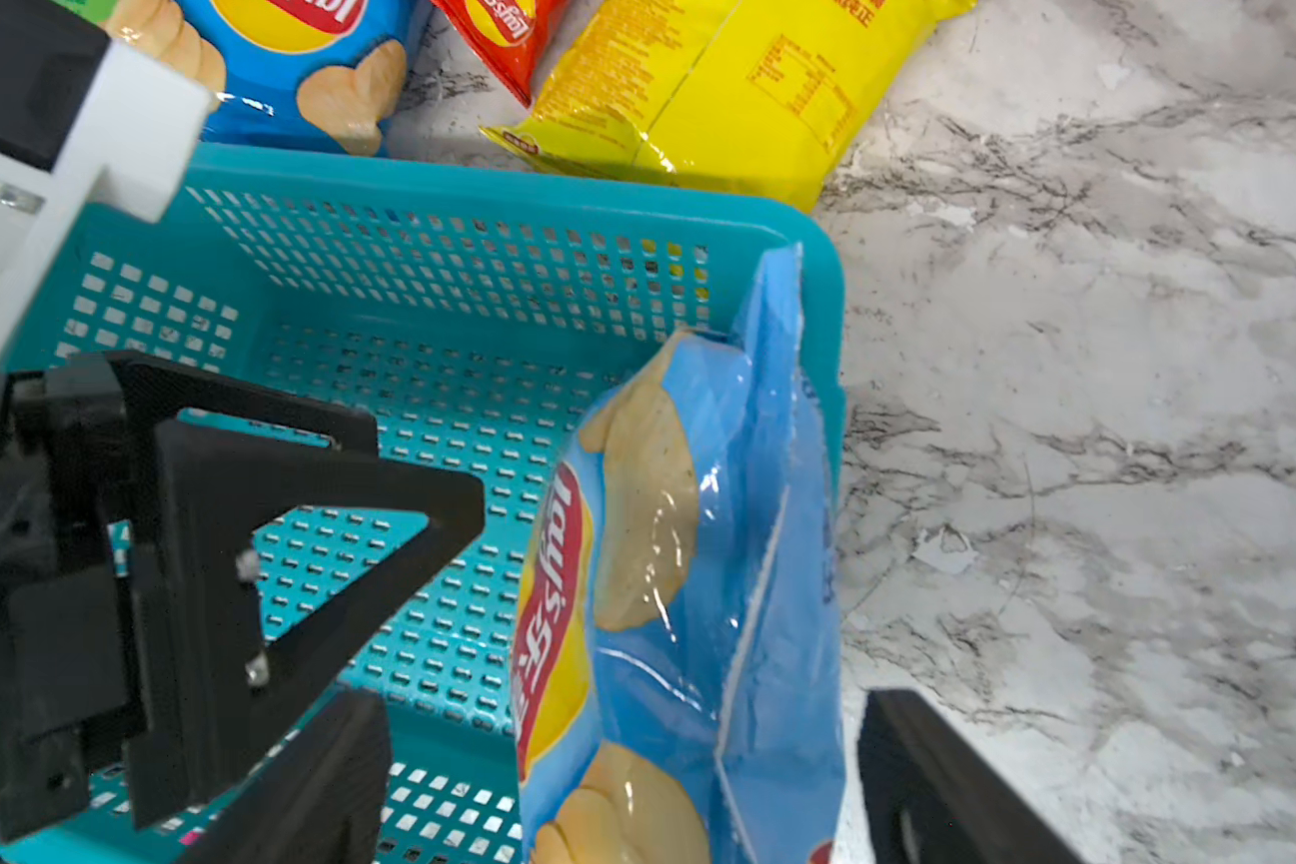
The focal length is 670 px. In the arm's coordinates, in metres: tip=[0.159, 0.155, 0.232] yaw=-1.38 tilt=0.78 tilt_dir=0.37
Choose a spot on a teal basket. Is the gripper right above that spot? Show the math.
Teal basket: at (444, 297)
Going straight down, the gripper lands at: (646, 691)
Offset right in the picture ≈ -0.124 m
Offset up in the picture ≈ 0.150 m
Picture right, in the arm's axes = (cos(yaw), sin(yaw)) = (cos(-1.38), sin(-1.38)) = (0.190, -0.982)
Picture up, in the arm's axes = (-sin(yaw), cos(yaw)) = (0.982, 0.190)
Move = offset right × picture right + offset up × picture up = -0.124 × (0.190, -0.982) + 0.150 × (0.982, 0.190) = (0.124, 0.150) m
New position = tip + move = (0.159, 0.155) + (0.124, 0.150) = (0.283, 0.305) m
Length of the move = √(0.124² + 0.150²) = 0.195 m
Lined up (within 0.02 m)? 0.195 ≥ 0.02, so no
